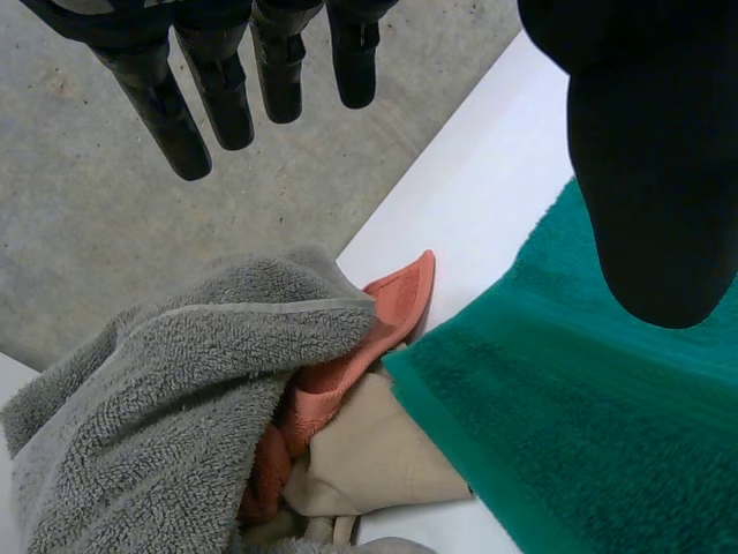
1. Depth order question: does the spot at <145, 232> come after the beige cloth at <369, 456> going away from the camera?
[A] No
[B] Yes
[B] Yes
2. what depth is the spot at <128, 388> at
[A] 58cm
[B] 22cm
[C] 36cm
[B] 22cm
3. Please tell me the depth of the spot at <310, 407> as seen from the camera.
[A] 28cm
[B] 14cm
[A] 28cm
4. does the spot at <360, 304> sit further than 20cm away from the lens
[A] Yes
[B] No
[A] Yes
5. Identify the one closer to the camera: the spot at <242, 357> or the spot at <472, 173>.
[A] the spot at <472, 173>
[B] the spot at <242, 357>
[B] the spot at <242, 357>
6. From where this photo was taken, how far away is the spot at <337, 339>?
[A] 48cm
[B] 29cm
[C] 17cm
[B] 29cm
